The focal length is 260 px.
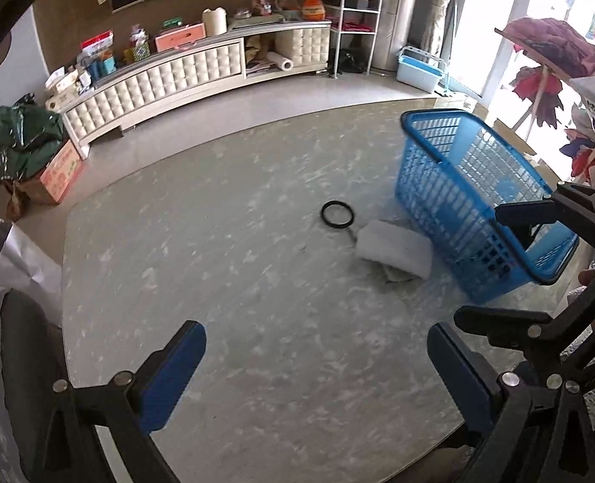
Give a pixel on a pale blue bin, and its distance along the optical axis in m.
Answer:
(419,68), 1.406 m

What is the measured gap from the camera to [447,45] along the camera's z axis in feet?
4.445

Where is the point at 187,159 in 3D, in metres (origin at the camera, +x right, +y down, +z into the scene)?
(-0.201, -0.150, 0.432)

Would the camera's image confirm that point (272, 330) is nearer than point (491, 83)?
Yes

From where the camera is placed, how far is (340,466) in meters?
0.193

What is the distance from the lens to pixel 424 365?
0.250 m

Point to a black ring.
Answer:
[337,214]

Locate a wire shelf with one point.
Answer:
(353, 23)

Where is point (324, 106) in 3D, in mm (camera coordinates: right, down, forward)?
(139, -751, 1313)

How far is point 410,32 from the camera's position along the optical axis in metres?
1.435

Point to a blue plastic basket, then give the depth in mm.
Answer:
(446, 182), 256 mm

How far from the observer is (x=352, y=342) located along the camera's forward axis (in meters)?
0.270

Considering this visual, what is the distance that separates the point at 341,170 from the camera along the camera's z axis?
1.355ft

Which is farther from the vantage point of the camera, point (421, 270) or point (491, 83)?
point (491, 83)

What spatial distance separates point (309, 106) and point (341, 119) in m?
0.953

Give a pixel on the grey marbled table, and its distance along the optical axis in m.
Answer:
(224, 267), 0.319 m

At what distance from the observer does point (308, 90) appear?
1.420m

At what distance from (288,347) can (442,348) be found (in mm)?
206

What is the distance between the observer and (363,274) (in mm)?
314

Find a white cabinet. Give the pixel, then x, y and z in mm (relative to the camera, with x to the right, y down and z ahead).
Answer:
[160, 79], at (-763, -886, 1089)

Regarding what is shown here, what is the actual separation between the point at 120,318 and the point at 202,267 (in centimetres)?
13.7

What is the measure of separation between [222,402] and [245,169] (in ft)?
1.114

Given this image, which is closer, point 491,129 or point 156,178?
point 491,129
